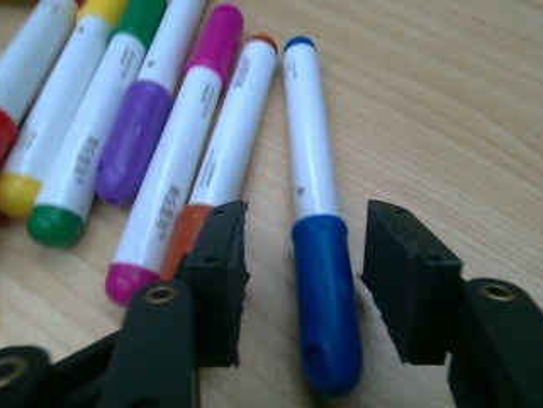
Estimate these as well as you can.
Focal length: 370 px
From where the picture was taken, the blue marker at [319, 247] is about 9 cm away.
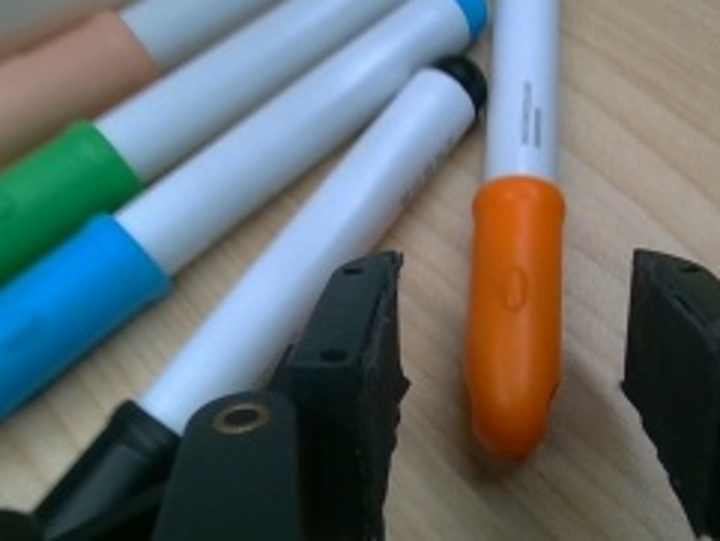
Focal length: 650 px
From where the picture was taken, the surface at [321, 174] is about 14 cm away.
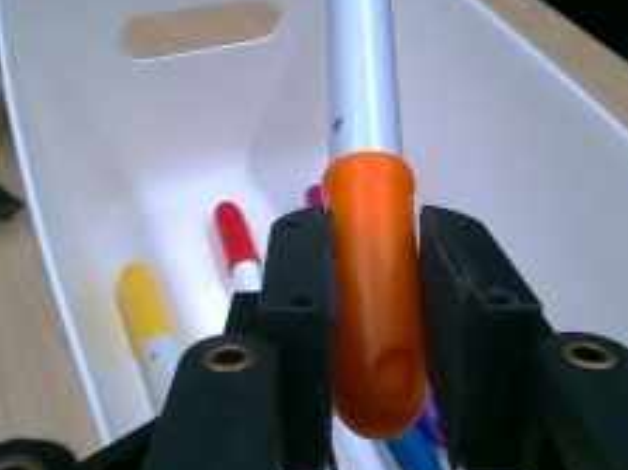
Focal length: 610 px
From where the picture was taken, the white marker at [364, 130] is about 13 cm away.
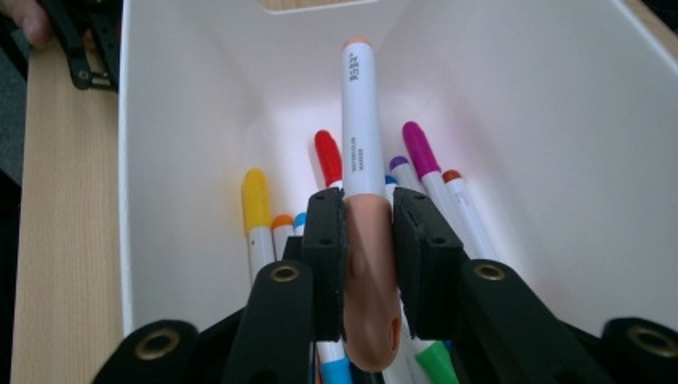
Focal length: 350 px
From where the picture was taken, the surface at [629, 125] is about 14 cm away.
